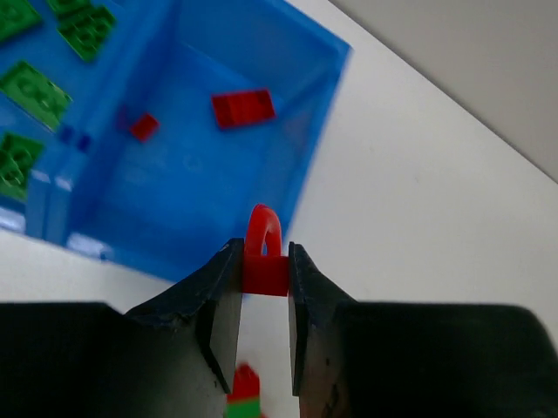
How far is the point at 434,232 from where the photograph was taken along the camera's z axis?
1.555ft

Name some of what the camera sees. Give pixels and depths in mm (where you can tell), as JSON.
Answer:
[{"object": "glossy red arched brick", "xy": [263, 252]}, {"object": "smooth blue plastic bin", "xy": [314, 131], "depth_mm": 282}]

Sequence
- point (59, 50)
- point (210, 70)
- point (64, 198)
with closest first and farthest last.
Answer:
1. point (64, 198)
2. point (59, 50)
3. point (210, 70)

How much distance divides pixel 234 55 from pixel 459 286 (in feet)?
1.391

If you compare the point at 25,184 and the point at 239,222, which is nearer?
the point at 25,184

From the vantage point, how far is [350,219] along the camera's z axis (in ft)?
1.367

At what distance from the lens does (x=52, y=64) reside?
296mm

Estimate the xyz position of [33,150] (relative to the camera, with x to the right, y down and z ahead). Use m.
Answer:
(-0.196, -0.050, 0.270)

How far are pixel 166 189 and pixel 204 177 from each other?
3.9cm

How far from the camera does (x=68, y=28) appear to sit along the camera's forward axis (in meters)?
0.294

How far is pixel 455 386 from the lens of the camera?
2.9cm

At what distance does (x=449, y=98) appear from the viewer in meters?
0.513

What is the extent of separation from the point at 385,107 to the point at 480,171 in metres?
0.200

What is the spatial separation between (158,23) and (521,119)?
0.514 m

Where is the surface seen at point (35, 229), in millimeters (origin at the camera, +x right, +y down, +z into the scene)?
(-170, 12, 236)

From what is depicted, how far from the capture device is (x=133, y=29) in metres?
0.225

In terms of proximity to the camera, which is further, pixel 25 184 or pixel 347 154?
pixel 347 154

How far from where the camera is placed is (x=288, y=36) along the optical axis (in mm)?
296
